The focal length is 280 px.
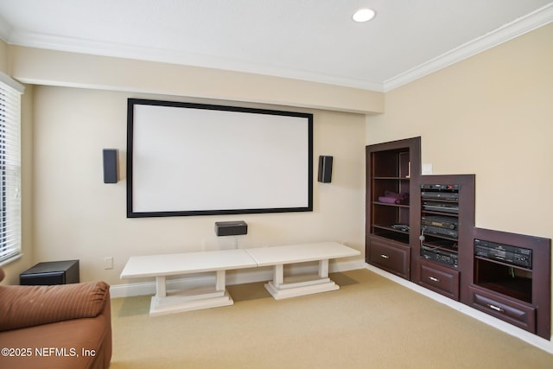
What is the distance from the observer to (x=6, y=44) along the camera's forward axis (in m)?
2.47

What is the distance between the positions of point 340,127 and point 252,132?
1.33 meters

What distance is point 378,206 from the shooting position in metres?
4.05

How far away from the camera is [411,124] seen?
3391 millimetres

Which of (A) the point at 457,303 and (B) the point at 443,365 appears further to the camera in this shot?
(A) the point at 457,303

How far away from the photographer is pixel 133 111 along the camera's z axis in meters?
3.10

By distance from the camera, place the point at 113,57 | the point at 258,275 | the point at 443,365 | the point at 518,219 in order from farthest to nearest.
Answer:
the point at 258,275, the point at 113,57, the point at 518,219, the point at 443,365

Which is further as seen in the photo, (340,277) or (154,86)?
(340,277)

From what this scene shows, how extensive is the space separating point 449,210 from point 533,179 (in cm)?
76

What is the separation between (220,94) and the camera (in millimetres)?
3059

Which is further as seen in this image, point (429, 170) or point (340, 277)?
point (340, 277)

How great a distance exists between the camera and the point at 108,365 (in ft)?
6.27

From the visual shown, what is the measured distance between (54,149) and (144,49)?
1.40 metres

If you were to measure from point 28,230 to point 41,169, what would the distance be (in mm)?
619

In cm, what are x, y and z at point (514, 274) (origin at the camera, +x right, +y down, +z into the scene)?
(239, 90, 279)

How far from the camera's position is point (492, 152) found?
2.54 metres

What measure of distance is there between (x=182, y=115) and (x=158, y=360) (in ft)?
8.05

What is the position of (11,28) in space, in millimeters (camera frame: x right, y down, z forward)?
(-2287, -1343, 2400)

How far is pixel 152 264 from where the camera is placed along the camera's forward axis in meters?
2.82

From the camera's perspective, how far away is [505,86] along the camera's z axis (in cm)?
244

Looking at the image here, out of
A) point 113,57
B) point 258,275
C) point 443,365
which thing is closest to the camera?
point 443,365

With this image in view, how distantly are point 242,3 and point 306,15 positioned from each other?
1.67ft

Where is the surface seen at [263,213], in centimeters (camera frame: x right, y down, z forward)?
(-18, 39, 365)
